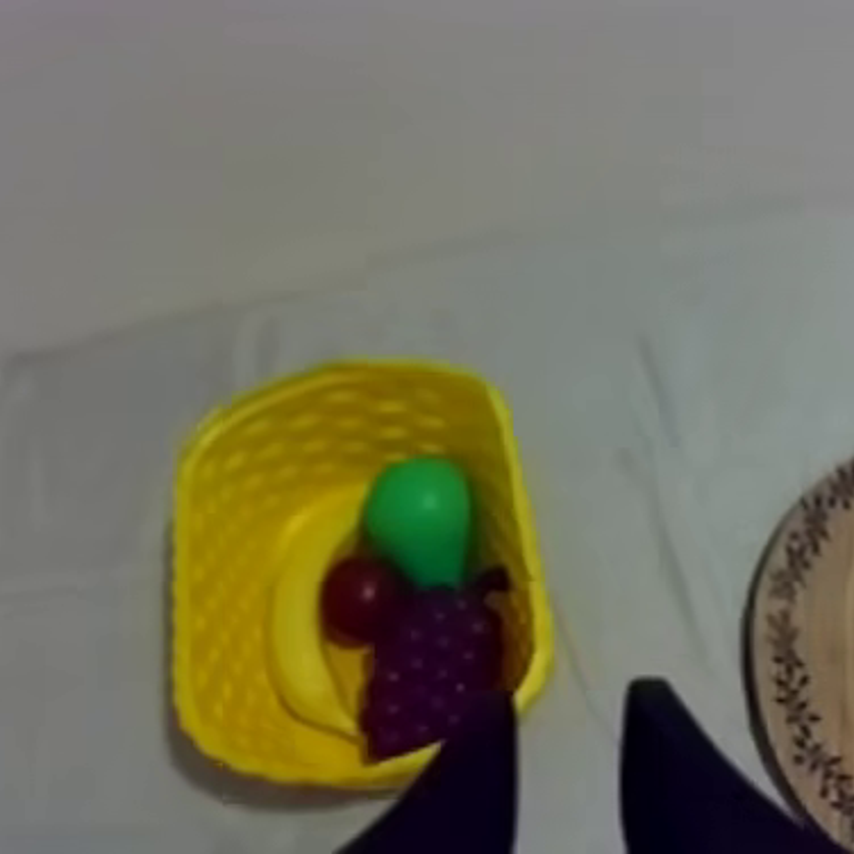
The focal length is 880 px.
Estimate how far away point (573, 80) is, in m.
0.575
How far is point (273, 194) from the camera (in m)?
0.610
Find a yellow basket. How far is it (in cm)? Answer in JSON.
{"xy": [287, 453], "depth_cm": 51.4}
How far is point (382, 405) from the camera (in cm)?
51.6
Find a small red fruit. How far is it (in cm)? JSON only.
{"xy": [366, 591], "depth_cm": 48.5}
